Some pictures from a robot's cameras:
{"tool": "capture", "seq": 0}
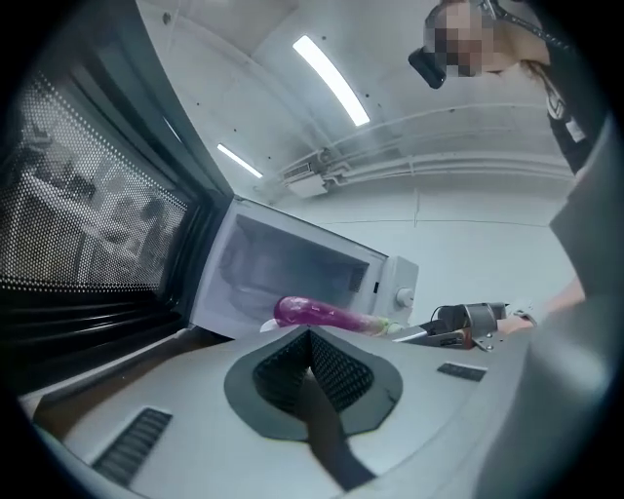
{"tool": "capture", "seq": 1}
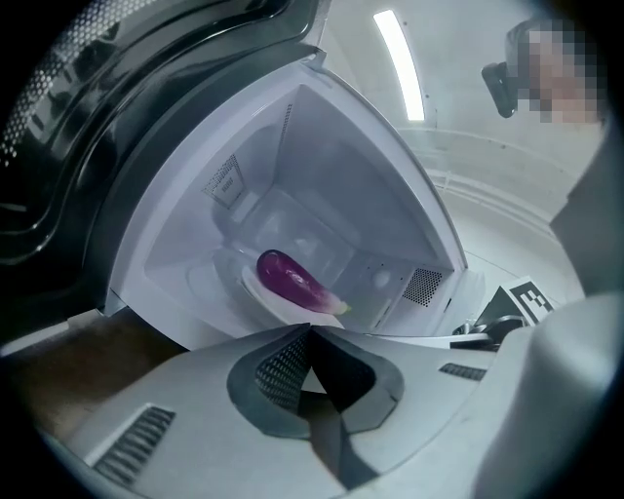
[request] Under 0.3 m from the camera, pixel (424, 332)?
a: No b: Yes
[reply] b
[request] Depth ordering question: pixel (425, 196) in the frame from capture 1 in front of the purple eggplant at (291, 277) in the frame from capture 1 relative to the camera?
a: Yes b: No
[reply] a
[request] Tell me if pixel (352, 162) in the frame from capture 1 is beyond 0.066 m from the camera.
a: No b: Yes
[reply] b
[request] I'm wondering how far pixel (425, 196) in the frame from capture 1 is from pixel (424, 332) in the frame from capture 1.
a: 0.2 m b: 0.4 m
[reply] a
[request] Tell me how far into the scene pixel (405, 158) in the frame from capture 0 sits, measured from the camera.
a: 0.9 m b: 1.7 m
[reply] b
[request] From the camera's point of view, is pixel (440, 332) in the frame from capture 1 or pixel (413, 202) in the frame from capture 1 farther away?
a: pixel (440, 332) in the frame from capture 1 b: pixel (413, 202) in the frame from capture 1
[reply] a
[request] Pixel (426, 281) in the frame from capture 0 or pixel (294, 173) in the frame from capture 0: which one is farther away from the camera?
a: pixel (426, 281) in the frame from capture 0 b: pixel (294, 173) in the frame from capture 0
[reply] b
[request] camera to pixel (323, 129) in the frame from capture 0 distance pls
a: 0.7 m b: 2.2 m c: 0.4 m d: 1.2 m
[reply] b
